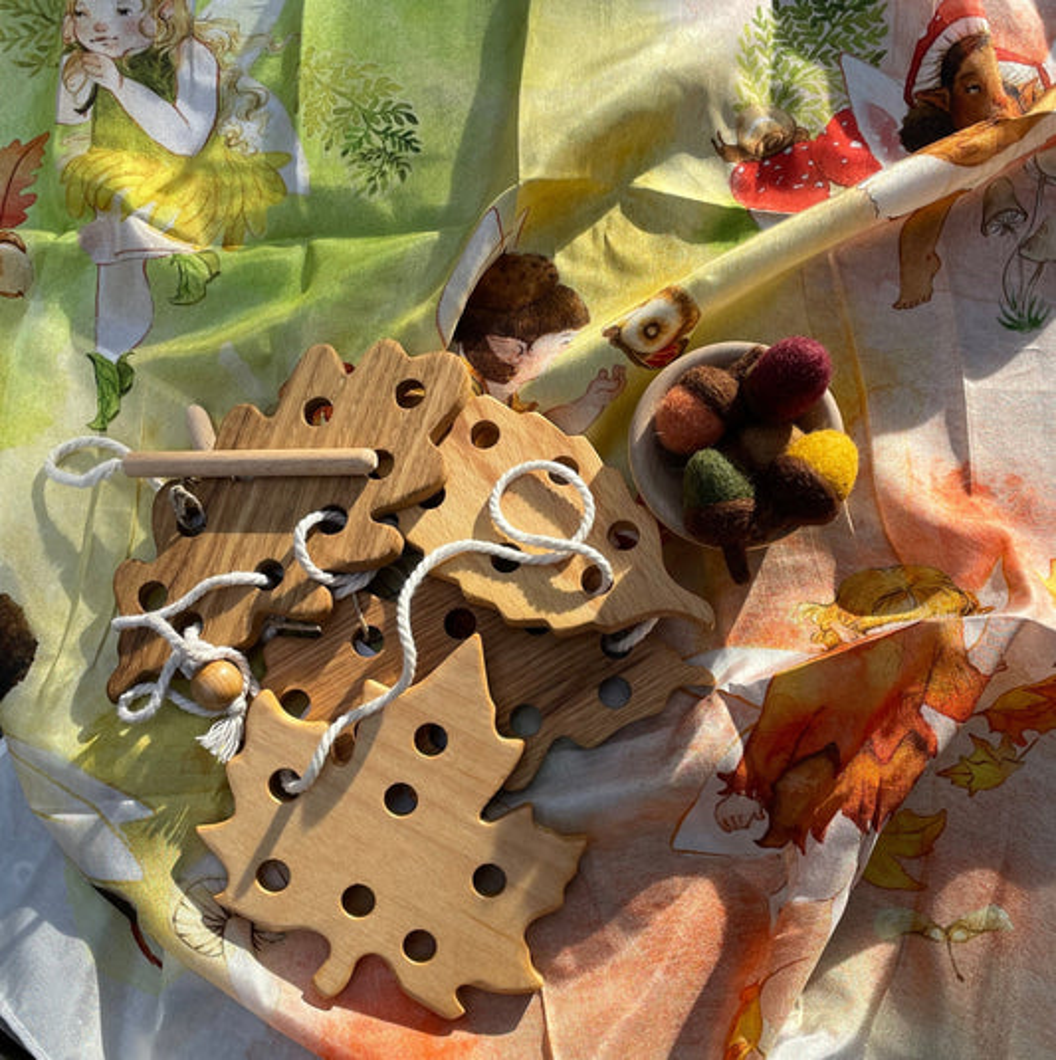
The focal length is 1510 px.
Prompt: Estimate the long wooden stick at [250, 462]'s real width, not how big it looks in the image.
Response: 9mm

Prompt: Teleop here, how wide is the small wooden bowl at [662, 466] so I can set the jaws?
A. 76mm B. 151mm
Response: A

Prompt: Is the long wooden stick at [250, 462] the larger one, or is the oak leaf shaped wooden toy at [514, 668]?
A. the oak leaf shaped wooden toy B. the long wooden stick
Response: A

